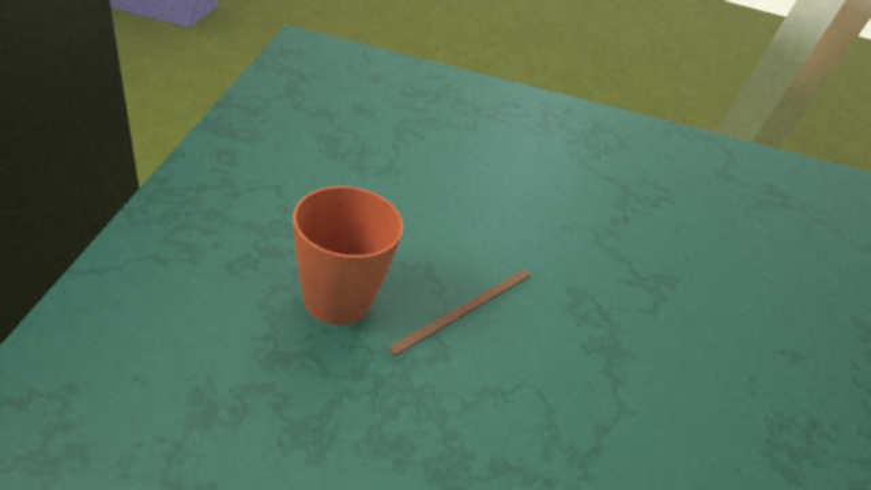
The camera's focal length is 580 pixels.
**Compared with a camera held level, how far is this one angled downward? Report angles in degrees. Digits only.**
40

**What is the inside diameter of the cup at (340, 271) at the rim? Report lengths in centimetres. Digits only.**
8.1

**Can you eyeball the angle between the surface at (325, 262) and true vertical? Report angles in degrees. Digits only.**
5

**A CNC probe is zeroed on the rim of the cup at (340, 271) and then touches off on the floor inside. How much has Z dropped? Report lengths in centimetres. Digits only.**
8.9

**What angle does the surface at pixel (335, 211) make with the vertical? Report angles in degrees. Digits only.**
7

